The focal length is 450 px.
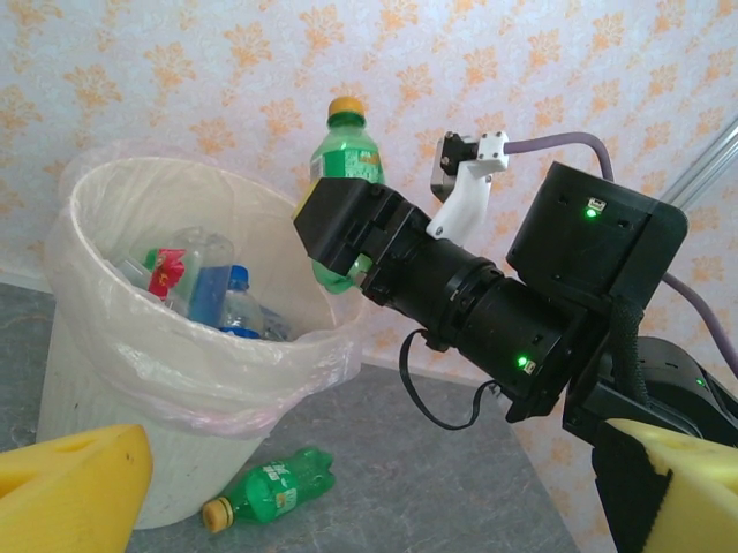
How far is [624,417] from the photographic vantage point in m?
0.209

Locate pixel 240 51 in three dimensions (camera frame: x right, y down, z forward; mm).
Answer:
(-148, -273, 542)

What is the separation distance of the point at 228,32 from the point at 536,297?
48.0 cm

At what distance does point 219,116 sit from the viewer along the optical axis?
58.3cm

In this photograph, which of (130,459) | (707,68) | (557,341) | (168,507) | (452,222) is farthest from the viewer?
(707,68)

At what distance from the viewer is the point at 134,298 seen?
28.5 cm

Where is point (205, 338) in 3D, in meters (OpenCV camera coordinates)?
(-0.102, 0.039, 0.294)

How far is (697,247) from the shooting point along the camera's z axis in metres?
0.792

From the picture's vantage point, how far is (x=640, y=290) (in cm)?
21.8

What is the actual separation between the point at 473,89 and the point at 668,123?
37.2cm

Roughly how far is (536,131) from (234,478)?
2.151ft

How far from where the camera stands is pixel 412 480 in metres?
0.692

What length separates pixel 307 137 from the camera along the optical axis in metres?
0.627

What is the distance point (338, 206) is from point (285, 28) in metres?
0.368

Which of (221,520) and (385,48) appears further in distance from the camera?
(385,48)

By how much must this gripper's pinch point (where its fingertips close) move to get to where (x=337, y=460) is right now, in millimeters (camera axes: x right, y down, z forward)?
(-39, 229, 558)

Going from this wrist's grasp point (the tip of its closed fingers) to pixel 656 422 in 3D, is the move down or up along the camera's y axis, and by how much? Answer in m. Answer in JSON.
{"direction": "down", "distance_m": 0.030}

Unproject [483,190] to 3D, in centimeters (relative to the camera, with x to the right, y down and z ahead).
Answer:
(8.1, -5.8, 30.4)

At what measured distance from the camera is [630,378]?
21.2cm

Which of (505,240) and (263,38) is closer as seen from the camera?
(263,38)

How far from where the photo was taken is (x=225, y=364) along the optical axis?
12.13 inches

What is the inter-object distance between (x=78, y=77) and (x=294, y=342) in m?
0.441

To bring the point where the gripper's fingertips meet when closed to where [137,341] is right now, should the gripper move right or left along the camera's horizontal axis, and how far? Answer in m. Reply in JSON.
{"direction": "left", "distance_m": 0.150}

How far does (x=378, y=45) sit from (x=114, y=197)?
1.216 ft

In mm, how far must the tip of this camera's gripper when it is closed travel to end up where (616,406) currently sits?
167

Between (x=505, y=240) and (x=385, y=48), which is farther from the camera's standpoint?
(x=505, y=240)

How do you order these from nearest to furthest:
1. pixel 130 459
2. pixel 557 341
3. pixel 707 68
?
pixel 130 459 < pixel 557 341 < pixel 707 68
